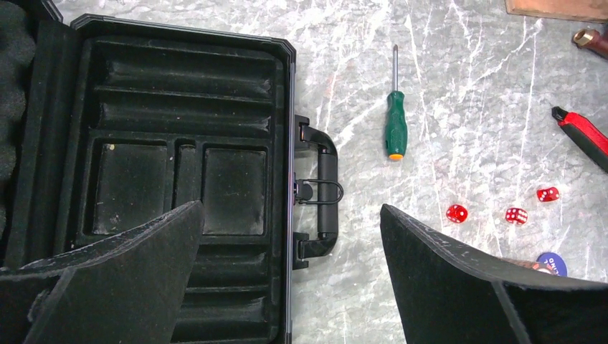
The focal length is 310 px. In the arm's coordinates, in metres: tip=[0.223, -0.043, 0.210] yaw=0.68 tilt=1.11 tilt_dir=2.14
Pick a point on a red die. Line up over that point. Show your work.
Red die: pixel (457, 213)
Going straight down, the gripper lands at: (257, 226)
Offset right in the image ≈ 0.245 m
Offset up in the image ≈ 0.021 m
Image right, in the arm's axes = (cos(yaw), sin(yaw)) = (cos(0.68), sin(0.68)) = (0.778, 0.629)
Image up, in the arm's axes = (-sin(yaw), cos(yaw)) = (-0.629, 0.778)
Move = offset right × image right + offset up × image up = 0.245 × (0.778, 0.629) + 0.021 × (-0.629, 0.778) = (0.177, 0.170) m
Goal = tip + move = (0.223, -0.043) + (0.177, 0.170) = (0.400, 0.127) m
Distance to move = √(0.177² + 0.170²) = 0.245 m
Lined up already (within 0.02 m)? 0.245 ≥ 0.02, so no
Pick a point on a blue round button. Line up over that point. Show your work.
Blue round button: pixel (550, 258)
Going straight down, the gripper lands at: (257, 226)
Offset right in the image ≈ 0.395 m
Offset up in the image ≈ -0.035 m
Image right, in the arm's axes = (cos(yaw), sin(yaw)) = (cos(0.68), sin(0.68)) = (0.778, 0.629)
Image up, in the arm's axes = (-sin(yaw), cos(yaw)) = (-0.629, 0.778)
Move = offset right × image right + offset up × image up = 0.395 × (0.778, 0.629) + (-0.035) × (-0.629, 0.778) = (0.329, 0.221) m
Goal = tip + move = (0.223, -0.043) + (0.329, 0.221) = (0.552, 0.178) m
Distance to move = √(0.329² + 0.221²) = 0.396 m
Lined up already (within 0.02 m)? 0.396 ≥ 0.02, so no
